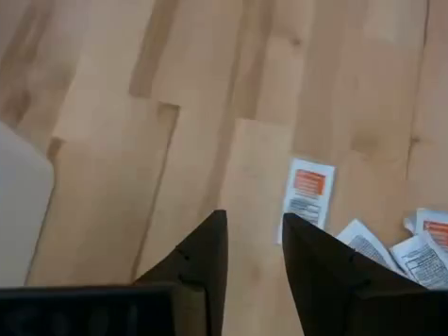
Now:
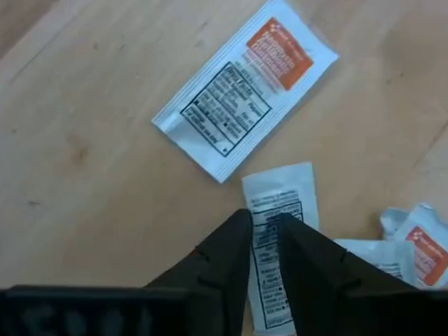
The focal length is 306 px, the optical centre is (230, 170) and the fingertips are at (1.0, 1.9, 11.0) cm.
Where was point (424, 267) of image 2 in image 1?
[443, 238]
